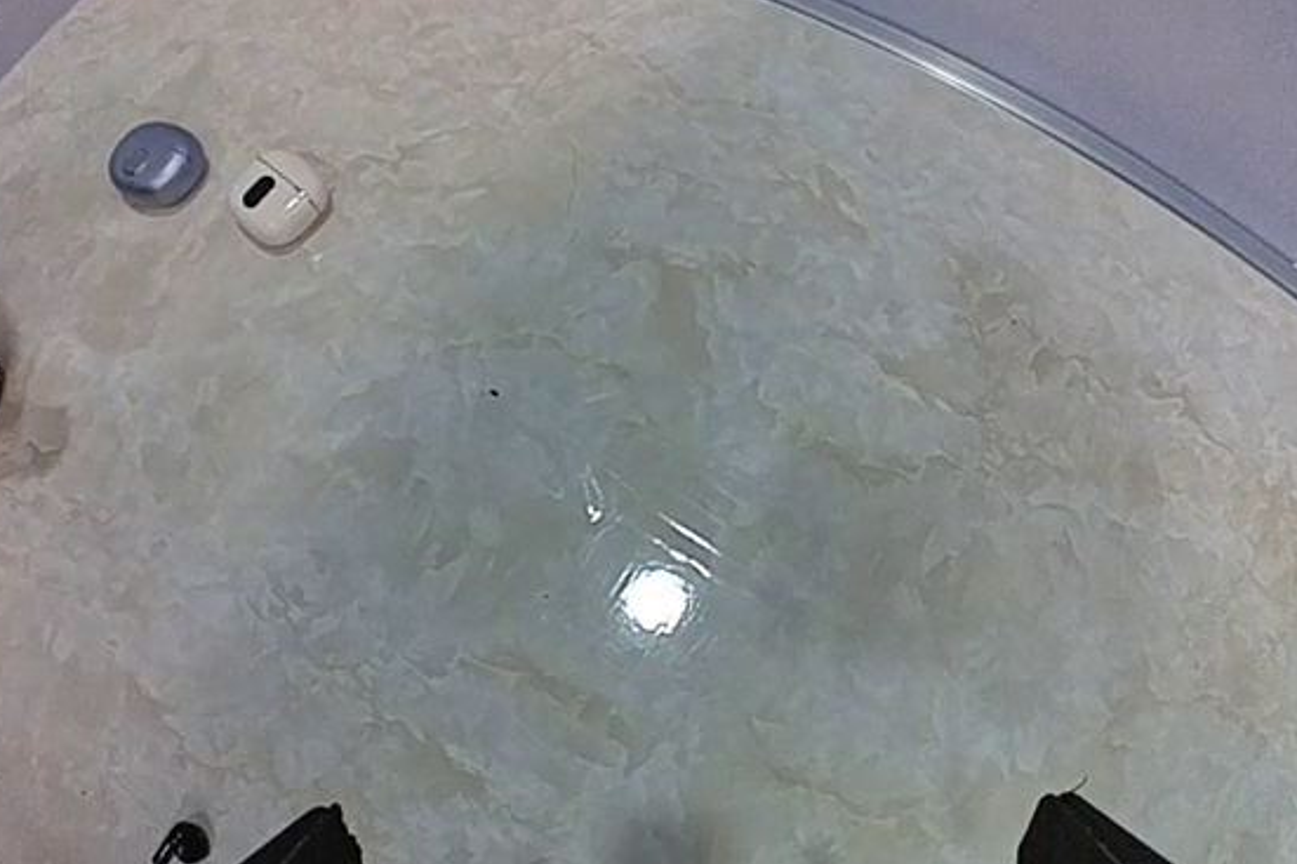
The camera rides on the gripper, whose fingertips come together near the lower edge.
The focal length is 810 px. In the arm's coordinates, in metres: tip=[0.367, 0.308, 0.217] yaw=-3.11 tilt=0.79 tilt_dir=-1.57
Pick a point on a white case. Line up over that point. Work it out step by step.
White case: pixel (281, 196)
Going straight down, the gripper lands at: (673, 776)
Error right in the image ≈ -0.186 m
Error up in the image ≈ 0.252 m
Image right, in the arm's axes = (cos(yaw), sin(yaw)) = (cos(-3.11), sin(-3.11)) = (-1.000, -0.032)
Image up, in the arm's axes = (-sin(yaw), cos(yaw)) = (0.032, -1.000)
Move = error right × image right + error up × image up = -0.186 × (-1.000, -0.032) + 0.252 × (0.032, -1.000) = (0.194, -0.246) m
Goal = tip + move = (0.367, 0.308) + (0.194, -0.246) = (0.561, 0.062) m
Length of the move = √(0.194² + (-0.246)²) = 0.313 m
Lined up before the move (within 0.02 m)? 0.313 ≥ 0.02, so no
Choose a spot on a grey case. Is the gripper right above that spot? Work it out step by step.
Grey case: pixel (158, 163)
Going straight down, the gripper lands at: (673, 776)
Error right in the image ≈ -0.272 m
Error up in the image ≈ 0.285 m
Image right, in the arm's axes = (cos(yaw), sin(yaw)) = (cos(-3.11), sin(-3.11)) = (-1.000, -0.032)
Image up, in the arm's axes = (-sin(yaw), cos(yaw)) = (0.032, -1.000)
Move = error right × image right + error up × image up = -0.272 × (-1.000, -0.032) + 0.285 × (0.032, -1.000) = (0.281, -0.276) m
Goal = tip + move = (0.367, 0.308) + (0.281, -0.276) = (0.648, 0.032) m
Length of the move = √(0.281² + (-0.276)²) = 0.394 m
Lined up (within 0.02 m)? 0.394 ≥ 0.02, so no
